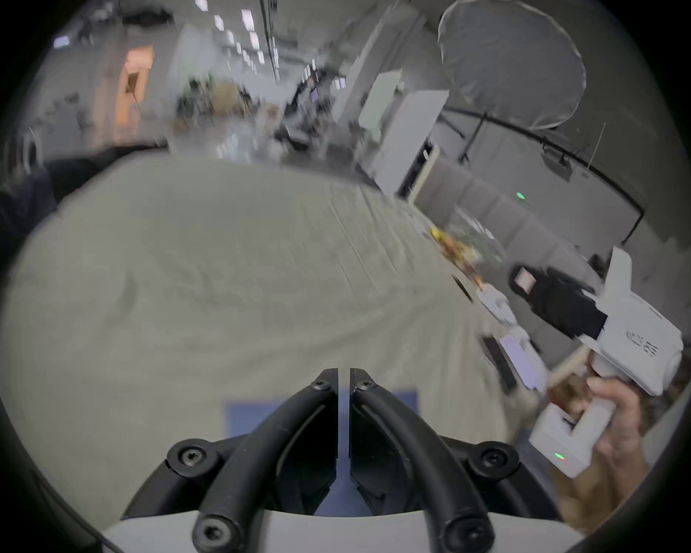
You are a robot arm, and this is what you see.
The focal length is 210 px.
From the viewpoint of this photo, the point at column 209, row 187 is 51.6 centimetres away.
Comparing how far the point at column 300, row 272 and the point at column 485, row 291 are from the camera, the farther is the point at column 485, row 291.
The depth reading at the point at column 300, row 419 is 6.5 centimetres.
